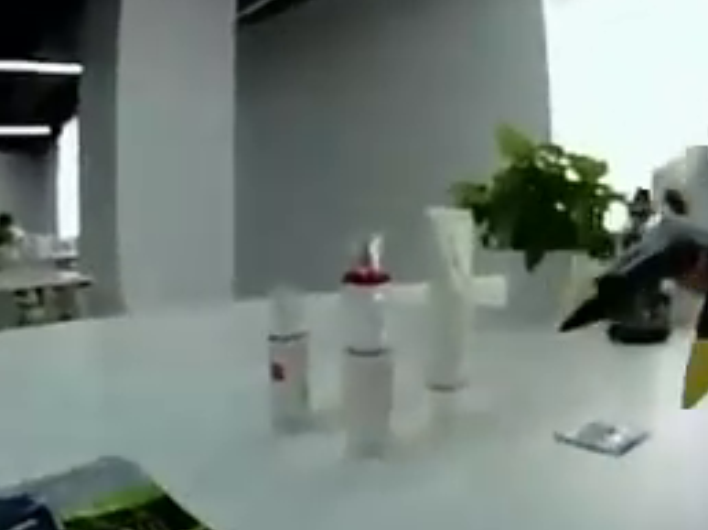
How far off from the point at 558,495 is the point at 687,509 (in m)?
0.092

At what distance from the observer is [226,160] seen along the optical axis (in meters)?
3.048

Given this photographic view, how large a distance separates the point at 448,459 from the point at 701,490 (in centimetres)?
19.6

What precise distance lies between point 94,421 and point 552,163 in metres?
0.969

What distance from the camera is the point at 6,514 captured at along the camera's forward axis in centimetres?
29.8

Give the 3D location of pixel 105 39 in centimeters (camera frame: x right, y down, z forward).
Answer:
(-130.2, -122.9, 274.3)

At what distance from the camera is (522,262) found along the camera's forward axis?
3.587 feet

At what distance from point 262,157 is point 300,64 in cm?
71.7

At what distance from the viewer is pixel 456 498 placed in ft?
1.167

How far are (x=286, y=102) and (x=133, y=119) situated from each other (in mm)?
1286

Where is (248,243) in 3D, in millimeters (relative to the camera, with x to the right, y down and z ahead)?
(-753, -160, 4111)

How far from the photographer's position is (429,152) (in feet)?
9.717

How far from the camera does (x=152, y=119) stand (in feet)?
9.052

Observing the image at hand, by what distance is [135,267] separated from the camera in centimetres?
272.8

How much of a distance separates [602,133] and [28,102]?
4.616m

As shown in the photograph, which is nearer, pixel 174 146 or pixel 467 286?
pixel 467 286

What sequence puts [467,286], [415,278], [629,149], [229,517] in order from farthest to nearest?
[415,278]
[629,149]
[467,286]
[229,517]

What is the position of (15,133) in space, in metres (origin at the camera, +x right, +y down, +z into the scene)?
(-3.019, -1.247, 4.504)

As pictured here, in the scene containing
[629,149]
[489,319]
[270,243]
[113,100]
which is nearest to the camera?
[489,319]

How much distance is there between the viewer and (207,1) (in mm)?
2917

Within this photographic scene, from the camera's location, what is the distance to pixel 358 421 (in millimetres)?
435

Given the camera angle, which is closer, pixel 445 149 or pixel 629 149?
pixel 629 149

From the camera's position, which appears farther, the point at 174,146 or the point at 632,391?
the point at 174,146
